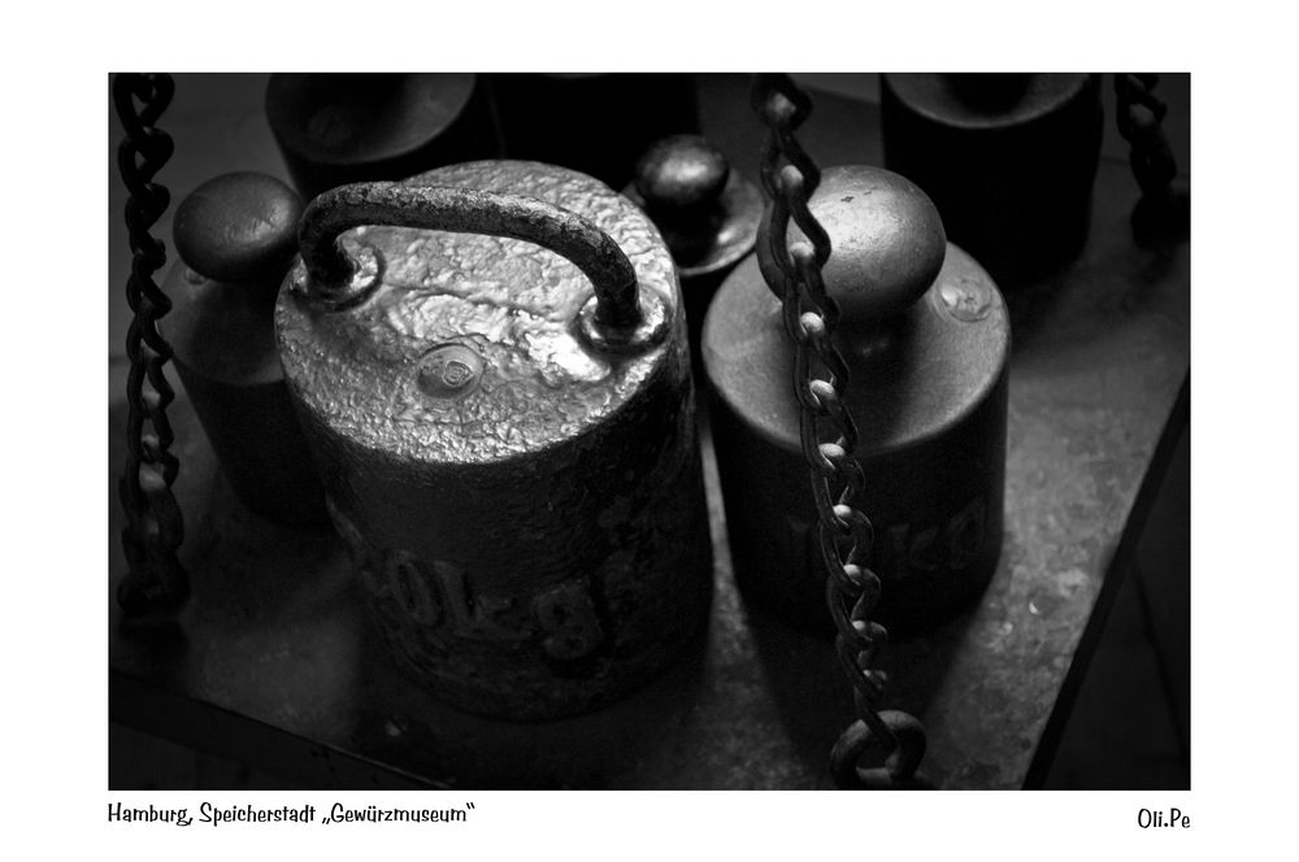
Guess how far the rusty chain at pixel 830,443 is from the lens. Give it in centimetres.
97.5 centimetres.
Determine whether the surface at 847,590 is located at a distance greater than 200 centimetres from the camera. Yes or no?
No.
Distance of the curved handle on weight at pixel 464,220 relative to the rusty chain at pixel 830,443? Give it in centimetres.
15.6 centimetres.
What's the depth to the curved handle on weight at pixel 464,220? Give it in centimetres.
93.9 centimetres.
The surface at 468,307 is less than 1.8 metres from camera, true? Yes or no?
Yes.
